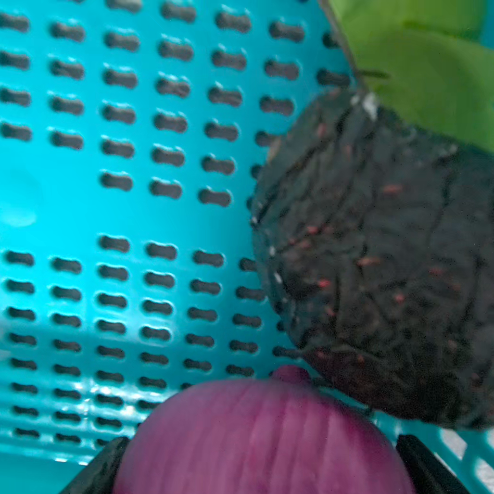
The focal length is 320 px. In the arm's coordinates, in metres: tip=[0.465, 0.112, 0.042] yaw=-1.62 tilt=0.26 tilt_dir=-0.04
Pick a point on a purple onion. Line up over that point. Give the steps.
Purple onion: pixel (268, 480)
Spot straight below the gripper: (261, 408)
Error right in the image: about 0.001 m
Error up in the image: about 0.021 m, ignoring height (the point only appears below the landing spot because of the viewpoint)
Image right, in the arm's axes = (cos(yaw), sin(yaw)) = (cos(-1.62), sin(-1.62)) = (-0.049, -0.999)
Image up, in the arm's axes = (-sin(yaw), cos(yaw)) = (0.999, -0.049)
Move = error right * image right + error up * image up = 0.001 * (-0.049, -0.999) + 0.021 * (0.999, -0.049) = (0.021, -0.002) m
Goal = tip + move = (0.465, 0.112) + (0.021, -0.002) = (0.486, 0.110) m
Distance to move = sqrt(0.021^2 + (-0.002)^2) = 0.021 m
Lined up already (within 0.02 m)? 0.021 >= 0.02, so no
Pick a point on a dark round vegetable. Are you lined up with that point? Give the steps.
Dark round vegetable: pixel (420, 270)
Spot straight below the gripper: (261, 408)
Error right in the image: about 0.026 m
Error up in the image: about 0.059 m
Image right, in the arm's axes = (cos(yaw), sin(yaw)) = (cos(-1.62), sin(-1.62)) = (-0.049, -0.999)
Image up, in the arm's axes = (-sin(yaw), cos(yaw)) = (0.999, -0.049)
Move = error right * image right + error up * image up = 0.026 * (-0.049, -0.999) + 0.059 * (0.999, -0.049) = (0.058, -0.029) m
Goal = tip + move = (0.465, 0.112) + (0.058, -0.029) = (0.523, 0.083) m
Distance to move = sqrt(0.058^2 + (-0.029)^2) = 0.065 m
Lined up (within 0.02 m)? 0.065 >= 0.02, so no
